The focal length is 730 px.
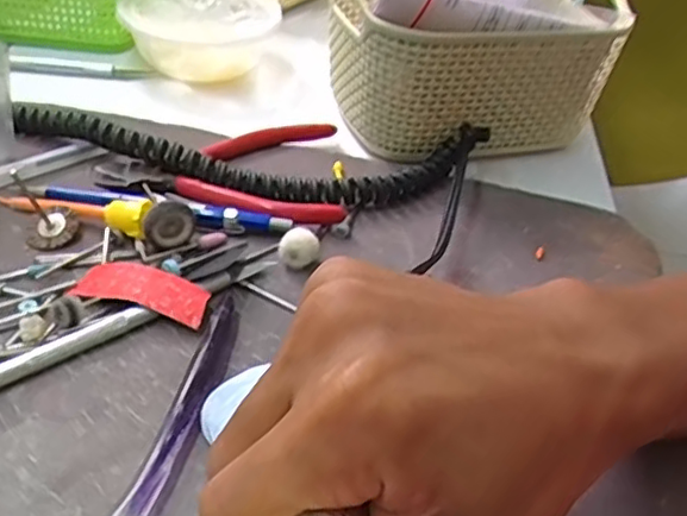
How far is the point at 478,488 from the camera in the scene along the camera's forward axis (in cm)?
16.2

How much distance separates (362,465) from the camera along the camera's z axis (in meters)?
0.15

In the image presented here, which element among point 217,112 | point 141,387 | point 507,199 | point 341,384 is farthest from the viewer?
point 217,112

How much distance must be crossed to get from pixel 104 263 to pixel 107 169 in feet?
0.24

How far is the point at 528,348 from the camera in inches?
7.46

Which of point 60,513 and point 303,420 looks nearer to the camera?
point 303,420

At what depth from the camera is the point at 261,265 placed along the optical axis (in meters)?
0.34

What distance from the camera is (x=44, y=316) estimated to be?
0.29 meters

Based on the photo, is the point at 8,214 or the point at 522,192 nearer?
the point at 8,214

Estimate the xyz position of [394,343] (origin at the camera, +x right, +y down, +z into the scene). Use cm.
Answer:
(1.2, 1.9, 16.5)

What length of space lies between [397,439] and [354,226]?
0.740 ft

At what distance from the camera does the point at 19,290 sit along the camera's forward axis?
30.9cm

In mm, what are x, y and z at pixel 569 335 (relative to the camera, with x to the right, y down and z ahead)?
(64, 22, 208)

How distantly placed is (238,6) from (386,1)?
0.16 m

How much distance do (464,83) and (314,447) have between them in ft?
0.92

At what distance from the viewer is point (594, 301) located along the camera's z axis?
0.23m

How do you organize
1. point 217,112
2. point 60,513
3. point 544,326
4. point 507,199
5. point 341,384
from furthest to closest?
point 217,112
point 507,199
point 60,513
point 544,326
point 341,384

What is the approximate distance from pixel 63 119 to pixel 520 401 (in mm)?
309

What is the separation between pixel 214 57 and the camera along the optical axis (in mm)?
458

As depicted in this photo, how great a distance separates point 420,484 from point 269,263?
0.629 feet

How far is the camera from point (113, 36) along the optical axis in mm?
489

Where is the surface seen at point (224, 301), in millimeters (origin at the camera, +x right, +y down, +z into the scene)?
(-50, 18, 306)

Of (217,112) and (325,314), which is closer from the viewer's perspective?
(325,314)
